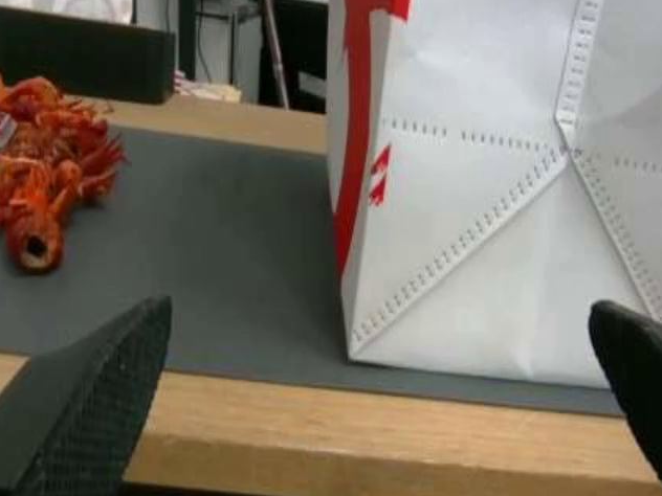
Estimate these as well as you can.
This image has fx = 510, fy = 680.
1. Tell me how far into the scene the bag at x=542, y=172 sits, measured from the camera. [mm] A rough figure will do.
Depth: 241 mm.
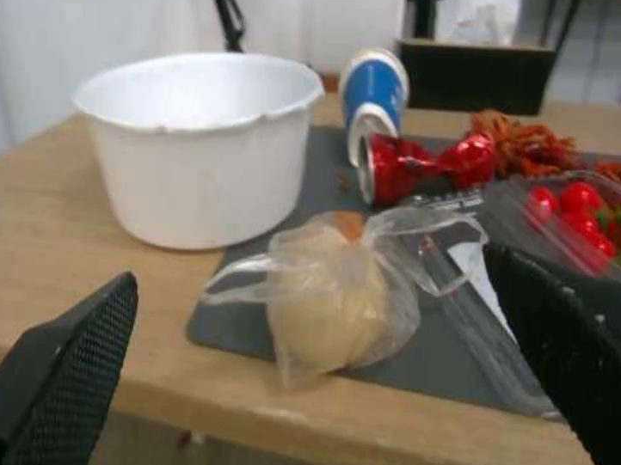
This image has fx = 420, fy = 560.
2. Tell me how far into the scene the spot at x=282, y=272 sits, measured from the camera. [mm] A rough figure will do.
Depth: 240 mm.
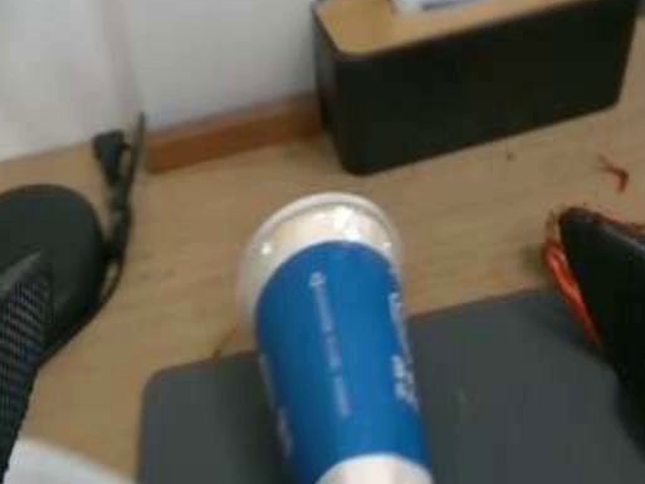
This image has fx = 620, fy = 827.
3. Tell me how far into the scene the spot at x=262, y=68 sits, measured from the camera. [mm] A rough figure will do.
Depth: 509 mm.
